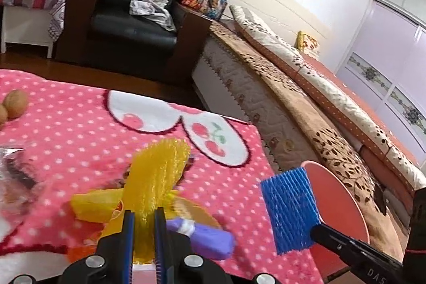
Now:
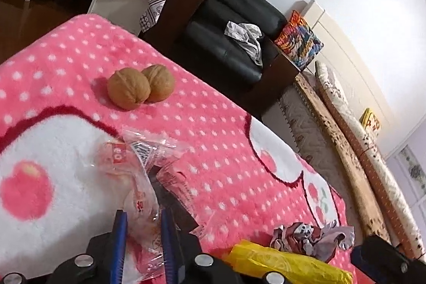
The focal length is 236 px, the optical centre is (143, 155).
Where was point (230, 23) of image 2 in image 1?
[133, 2]
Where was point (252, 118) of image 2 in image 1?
[112, 92]
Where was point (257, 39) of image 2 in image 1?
[164, 6]
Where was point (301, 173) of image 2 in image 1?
[179, 119]
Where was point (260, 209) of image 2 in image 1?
[116, 162]
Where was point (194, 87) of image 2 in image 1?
[52, 91]
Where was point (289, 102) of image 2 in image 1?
[211, 52]
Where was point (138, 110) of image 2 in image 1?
[6, 127]
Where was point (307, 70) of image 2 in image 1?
[224, 17]
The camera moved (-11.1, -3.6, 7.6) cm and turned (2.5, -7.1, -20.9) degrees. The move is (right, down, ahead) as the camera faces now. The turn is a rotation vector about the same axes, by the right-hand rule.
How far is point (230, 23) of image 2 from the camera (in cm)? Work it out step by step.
Same point in image 1: (133, 2)
Lens distortion: too large to triangulate
Estimated depth ≈ 128.4 cm
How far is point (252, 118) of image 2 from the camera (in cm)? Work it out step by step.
Same point in image 1: (112, 92)
Lens distortion: too large to triangulate
Estimated depth ≈ 27.9 cm
